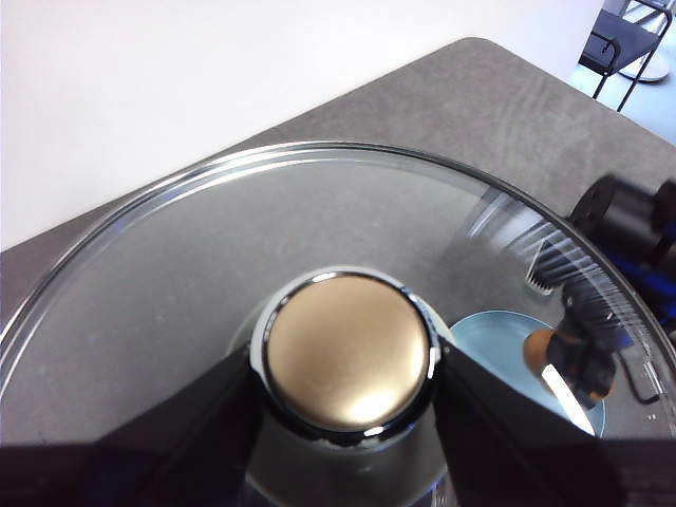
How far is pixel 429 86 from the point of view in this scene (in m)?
0.994

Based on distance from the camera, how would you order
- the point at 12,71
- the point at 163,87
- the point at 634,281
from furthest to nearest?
the point at 163,87 → the point at 12,71 → the point at 634,281

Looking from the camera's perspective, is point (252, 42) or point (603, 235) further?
point (252, 42)

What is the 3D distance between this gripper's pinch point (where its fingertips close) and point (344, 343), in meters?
0.033

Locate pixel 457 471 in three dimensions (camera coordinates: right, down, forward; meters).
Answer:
(0.024, 0.047, 0.105)

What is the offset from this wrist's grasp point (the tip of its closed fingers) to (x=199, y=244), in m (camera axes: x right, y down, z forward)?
(-0.057, -0.031, 0.055)

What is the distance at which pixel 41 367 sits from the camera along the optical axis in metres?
0.165

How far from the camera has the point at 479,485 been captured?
9.4 centimetres

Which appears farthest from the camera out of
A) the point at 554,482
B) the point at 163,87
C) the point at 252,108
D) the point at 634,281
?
the point at 252,108

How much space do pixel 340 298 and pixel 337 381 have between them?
1.9 cm

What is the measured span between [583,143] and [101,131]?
0.809 metres

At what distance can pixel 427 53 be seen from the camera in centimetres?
107.0

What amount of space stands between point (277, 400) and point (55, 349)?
0.113 metres

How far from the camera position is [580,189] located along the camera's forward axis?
0.812 meters

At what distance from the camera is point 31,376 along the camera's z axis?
6.42 inches

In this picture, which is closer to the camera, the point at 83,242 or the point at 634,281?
the point at 83,242

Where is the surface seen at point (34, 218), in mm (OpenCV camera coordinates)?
(-446, -52, 690)

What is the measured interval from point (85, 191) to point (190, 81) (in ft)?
0.750

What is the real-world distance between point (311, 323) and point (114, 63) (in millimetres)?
658

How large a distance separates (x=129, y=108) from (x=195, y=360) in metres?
0.615

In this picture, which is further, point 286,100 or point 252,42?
point 286,100

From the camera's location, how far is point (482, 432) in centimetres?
9.0

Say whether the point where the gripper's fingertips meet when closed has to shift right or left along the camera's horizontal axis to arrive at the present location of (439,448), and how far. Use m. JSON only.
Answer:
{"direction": "right", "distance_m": 0.022}

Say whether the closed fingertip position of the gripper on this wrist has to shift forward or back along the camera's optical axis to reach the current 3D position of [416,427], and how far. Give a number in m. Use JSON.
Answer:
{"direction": "back", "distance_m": 0.019}

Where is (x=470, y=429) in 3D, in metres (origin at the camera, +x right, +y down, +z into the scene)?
(0.025, 0.035, 0.096)

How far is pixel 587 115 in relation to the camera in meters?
0.944

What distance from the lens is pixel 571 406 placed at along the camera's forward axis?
19.4 centimetres
